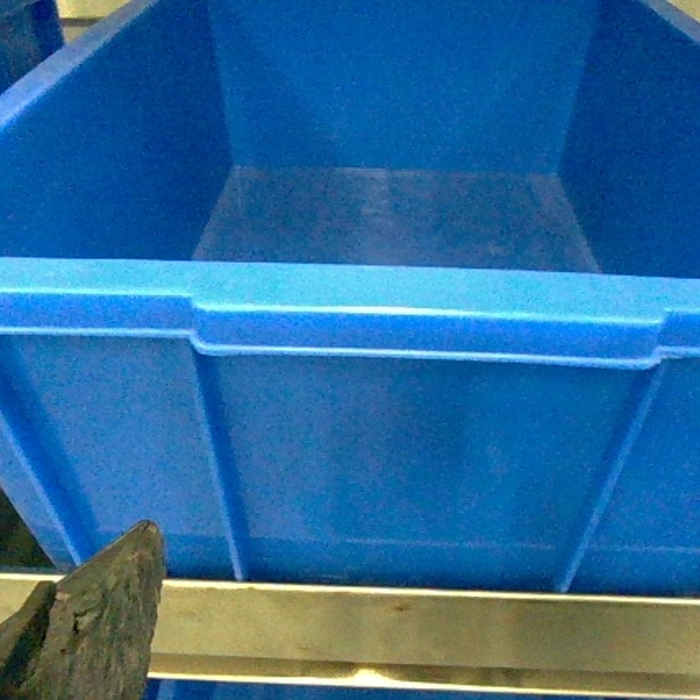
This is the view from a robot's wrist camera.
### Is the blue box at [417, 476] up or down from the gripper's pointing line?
down

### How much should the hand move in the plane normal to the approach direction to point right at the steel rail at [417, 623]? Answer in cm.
right by 1.2 centimetres; down by 14.0 centimetres

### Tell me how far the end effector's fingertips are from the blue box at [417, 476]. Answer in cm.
11.6 centimetres

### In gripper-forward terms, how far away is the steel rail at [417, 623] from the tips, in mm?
107 millimetres

